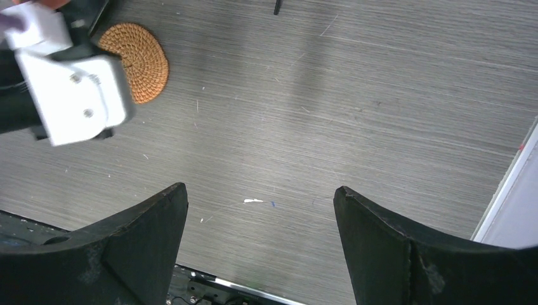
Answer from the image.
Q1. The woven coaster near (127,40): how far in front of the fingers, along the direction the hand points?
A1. I'd say 10 in.

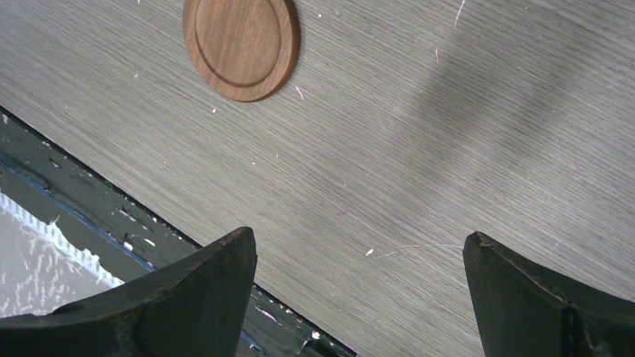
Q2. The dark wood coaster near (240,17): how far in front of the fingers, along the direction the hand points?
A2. I'd say 7 in.

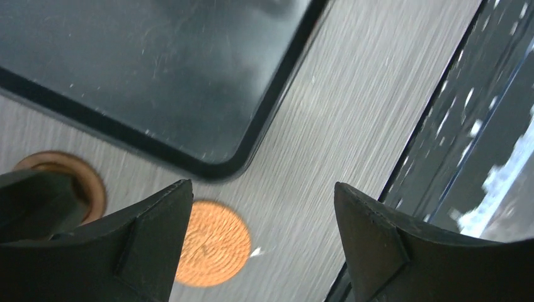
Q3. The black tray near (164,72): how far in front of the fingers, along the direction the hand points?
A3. I'd say 5 in.

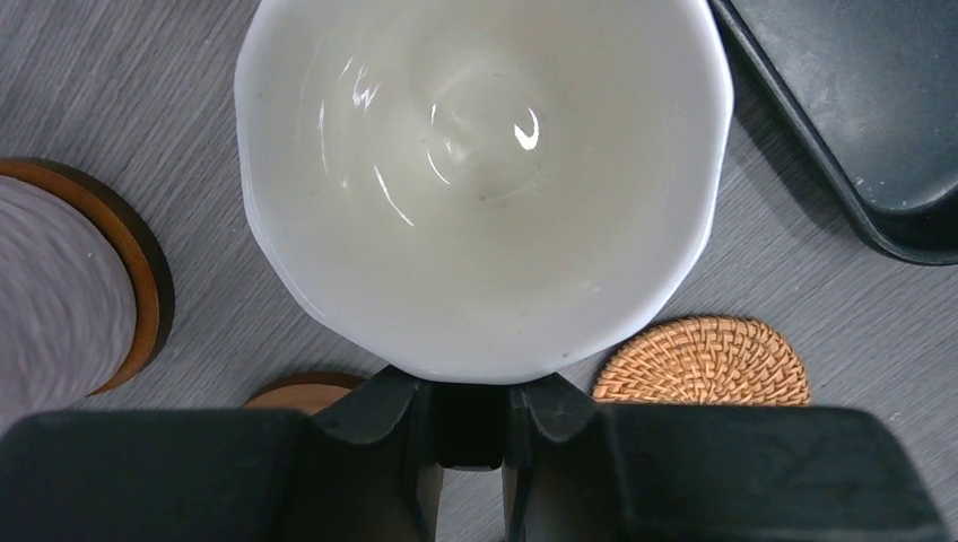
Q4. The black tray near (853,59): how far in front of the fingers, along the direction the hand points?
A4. I'd say 4 in.

